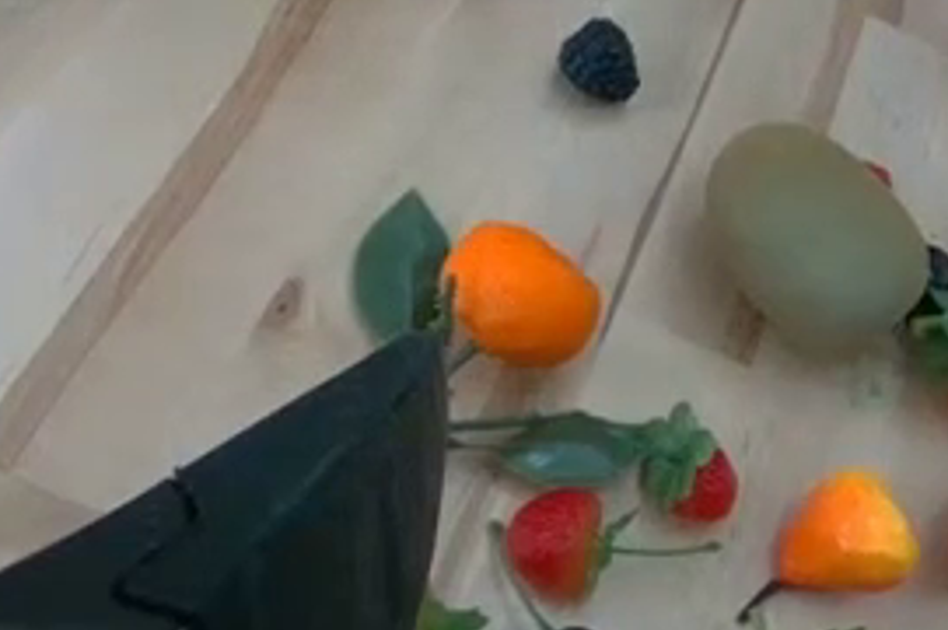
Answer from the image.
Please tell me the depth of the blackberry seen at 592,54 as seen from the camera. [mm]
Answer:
357 millimeters
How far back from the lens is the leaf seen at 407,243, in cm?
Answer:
32 centimeters
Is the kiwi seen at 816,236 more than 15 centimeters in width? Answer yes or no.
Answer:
no
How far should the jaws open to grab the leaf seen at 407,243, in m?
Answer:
0.03 meters
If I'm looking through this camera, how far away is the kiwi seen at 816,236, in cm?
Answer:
32 centimeters
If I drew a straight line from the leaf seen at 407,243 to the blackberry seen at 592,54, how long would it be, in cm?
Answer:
9 centimeters
